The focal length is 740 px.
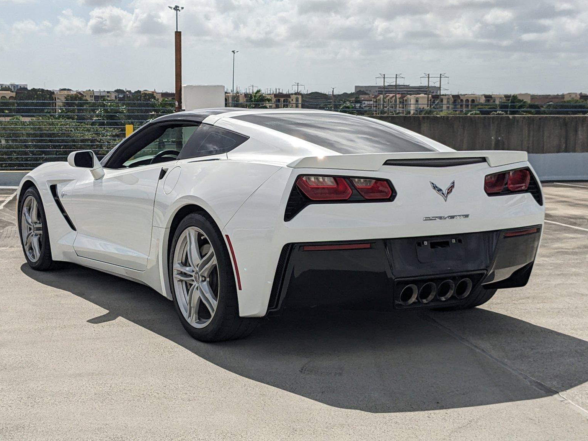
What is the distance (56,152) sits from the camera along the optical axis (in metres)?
18.6

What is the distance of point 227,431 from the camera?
9.88 feet

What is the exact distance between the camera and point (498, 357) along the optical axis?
4.01 m

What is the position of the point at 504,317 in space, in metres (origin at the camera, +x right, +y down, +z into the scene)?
(1.39, 0.64, 4.88)

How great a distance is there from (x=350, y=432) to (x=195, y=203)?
173 centimetres

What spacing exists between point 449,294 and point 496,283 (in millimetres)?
556

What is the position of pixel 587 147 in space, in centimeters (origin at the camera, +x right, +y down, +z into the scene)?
(818, -204, 2070)

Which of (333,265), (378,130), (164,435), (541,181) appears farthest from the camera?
(541,181)

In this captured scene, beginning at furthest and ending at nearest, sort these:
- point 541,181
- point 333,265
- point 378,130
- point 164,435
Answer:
point 541,181
point 378,130
point 333,265
point 164,435

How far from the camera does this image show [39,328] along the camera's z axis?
4559 mm

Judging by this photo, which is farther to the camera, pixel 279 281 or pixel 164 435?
pixel 279 281

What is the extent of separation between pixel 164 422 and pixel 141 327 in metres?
1.58

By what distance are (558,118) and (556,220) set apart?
439 inches

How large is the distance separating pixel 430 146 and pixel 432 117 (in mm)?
16394

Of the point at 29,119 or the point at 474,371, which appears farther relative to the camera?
the point at 29,119

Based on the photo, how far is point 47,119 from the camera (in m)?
18.3

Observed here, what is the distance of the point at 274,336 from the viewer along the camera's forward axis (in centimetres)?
438

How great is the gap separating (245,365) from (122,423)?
0.91 metres

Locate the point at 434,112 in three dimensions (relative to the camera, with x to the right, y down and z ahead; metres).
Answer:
(4.01, -3.07, 21.18)

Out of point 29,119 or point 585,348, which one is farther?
point 29,119

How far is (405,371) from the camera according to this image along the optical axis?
3754 mm

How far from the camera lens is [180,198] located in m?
4.34

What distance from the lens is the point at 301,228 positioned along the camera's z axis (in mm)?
3647
